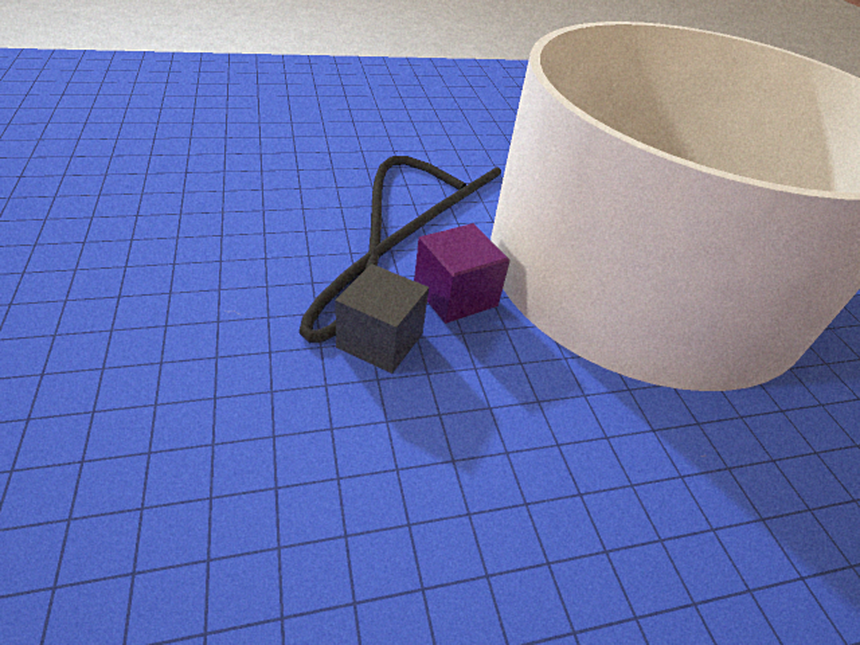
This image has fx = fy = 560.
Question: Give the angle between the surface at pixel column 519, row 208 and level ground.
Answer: Roughly 90 degrees.

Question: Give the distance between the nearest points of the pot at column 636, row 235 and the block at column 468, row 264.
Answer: Roughly 0.9 cm.

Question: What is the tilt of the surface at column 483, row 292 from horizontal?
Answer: Roughly 90 degrees.

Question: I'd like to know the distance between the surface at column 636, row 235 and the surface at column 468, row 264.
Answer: Roughly 7.5 cm.

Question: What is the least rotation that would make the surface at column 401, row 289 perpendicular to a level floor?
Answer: Roughly 90 degrees.

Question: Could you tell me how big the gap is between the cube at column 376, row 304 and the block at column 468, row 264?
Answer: Roughly 1.3 cm.

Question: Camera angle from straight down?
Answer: Roughly 46 degrees.

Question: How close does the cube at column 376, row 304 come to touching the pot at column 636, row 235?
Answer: Roughly 5.4 cm.

